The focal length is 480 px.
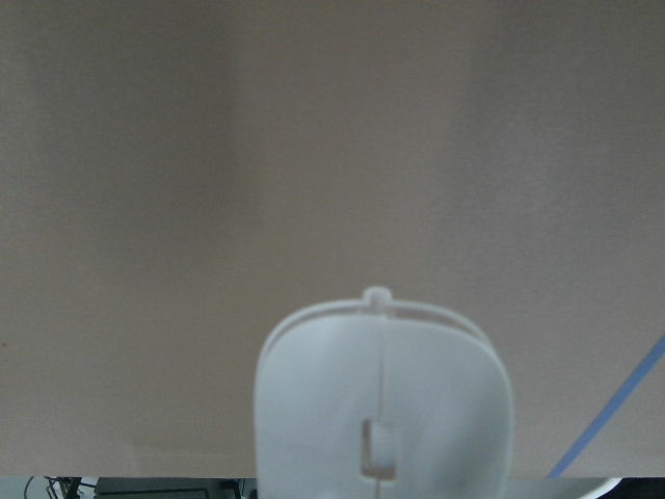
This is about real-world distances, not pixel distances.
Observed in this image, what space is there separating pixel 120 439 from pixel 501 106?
27.5cm

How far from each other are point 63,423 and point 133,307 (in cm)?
10.6

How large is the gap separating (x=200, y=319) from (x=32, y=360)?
0.090 metres

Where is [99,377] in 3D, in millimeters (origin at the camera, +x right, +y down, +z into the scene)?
(-123, 67, 255)

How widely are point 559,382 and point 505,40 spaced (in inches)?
8.19

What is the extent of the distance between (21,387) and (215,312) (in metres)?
0.118

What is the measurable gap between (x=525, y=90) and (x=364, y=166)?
2.59 inches

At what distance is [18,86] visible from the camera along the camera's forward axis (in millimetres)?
163

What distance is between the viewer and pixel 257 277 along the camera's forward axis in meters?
0.221

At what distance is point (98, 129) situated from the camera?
0.175 m

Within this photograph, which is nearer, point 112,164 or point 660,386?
point 112,164

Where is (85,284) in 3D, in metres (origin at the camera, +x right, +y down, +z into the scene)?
(-0.111, 0.015, 0.216)

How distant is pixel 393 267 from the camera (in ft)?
0.740

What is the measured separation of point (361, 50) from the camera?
0.165 m

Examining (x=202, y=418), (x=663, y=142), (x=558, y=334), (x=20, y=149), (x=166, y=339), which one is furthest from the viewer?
(x=202, y=418)

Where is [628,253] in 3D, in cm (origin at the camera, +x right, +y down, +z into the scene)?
(14.3, 0.1, 23.2)

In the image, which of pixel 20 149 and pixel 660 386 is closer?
pixel 20 149

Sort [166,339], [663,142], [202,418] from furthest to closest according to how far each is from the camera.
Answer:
[202,418] → [166,339] → [663,142]

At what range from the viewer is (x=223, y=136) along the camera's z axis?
18.0 cm

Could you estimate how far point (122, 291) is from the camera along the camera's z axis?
0.220m

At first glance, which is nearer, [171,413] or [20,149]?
[20,149]

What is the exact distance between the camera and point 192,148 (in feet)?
0.597

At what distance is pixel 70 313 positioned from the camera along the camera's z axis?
226 millimetres
